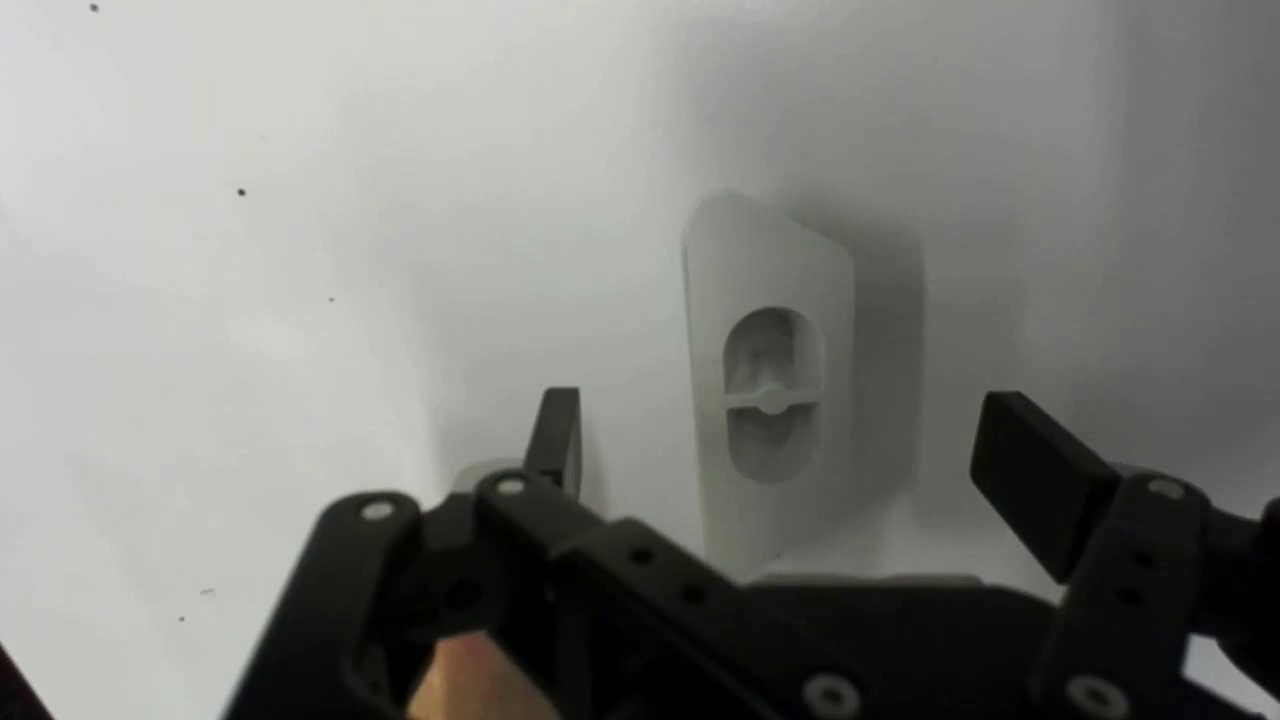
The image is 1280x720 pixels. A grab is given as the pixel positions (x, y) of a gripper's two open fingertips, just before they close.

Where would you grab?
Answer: [[642, 389], [882, 370]]

